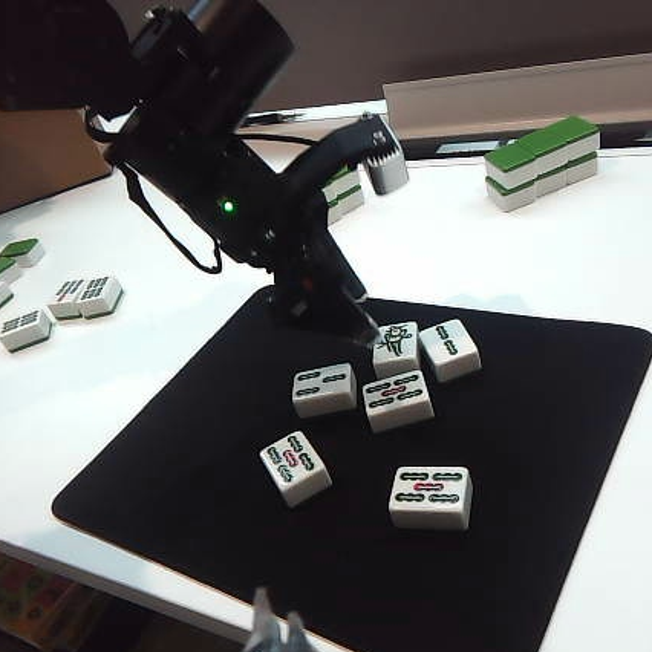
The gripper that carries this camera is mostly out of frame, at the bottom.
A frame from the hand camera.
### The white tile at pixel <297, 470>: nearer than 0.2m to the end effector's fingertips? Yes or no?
no

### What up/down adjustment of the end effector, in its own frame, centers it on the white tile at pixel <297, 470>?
down: 0.208m

